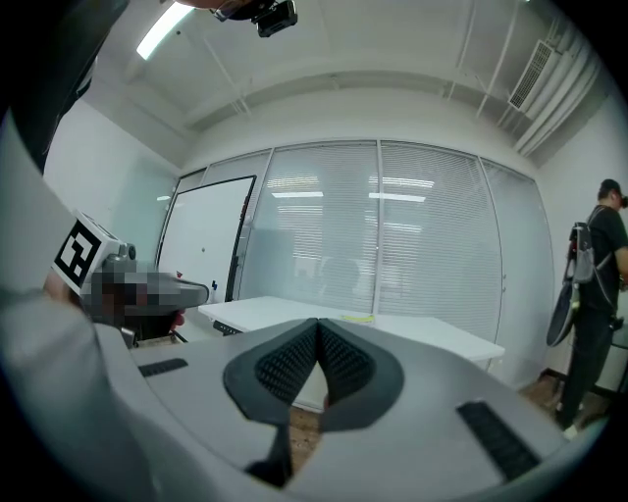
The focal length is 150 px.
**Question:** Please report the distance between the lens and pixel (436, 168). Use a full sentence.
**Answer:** Pixel (436, 168) sits 0.910 m from the camera.

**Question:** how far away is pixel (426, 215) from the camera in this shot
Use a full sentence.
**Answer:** Looking through the camera, pixel (426, 215) is about 0.881 m away.

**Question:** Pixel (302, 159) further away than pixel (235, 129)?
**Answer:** no

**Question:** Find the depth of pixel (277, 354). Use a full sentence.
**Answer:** The distance from the camera to pixel (277, 354) is 0.070 m.

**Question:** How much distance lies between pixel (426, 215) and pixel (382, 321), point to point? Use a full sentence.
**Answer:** The direct distance between pixel (426, 215) and pixel (382, 321) works out to 0.766 m.

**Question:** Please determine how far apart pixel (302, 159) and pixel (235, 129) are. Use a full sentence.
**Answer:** In the real scene, pixel (302, 159) and pixel (235, 129) are separated by 1.545 m, point to point.

